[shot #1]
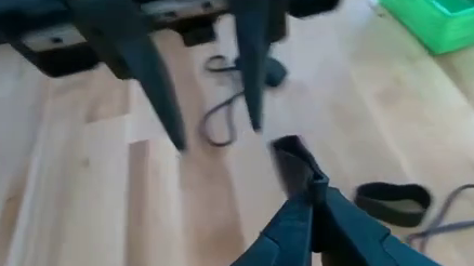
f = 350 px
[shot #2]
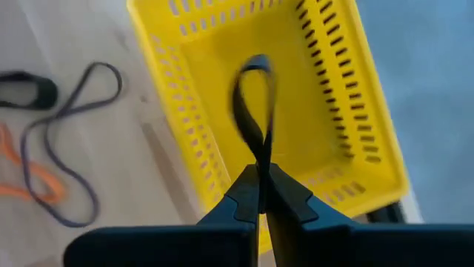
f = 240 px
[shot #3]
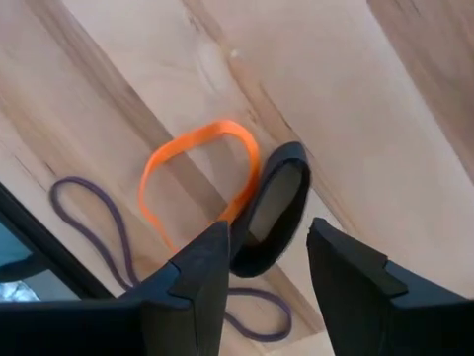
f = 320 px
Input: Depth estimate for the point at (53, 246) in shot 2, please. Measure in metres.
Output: 0.181
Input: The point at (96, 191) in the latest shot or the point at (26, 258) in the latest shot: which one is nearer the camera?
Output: point at (96, 191) in the latest shot
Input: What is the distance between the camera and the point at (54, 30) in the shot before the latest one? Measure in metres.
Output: 0.170
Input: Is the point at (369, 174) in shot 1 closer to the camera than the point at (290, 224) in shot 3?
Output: Nope
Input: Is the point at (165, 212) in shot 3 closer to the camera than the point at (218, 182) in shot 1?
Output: Yep
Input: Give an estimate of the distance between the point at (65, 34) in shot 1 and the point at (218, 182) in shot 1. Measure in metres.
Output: 0.151
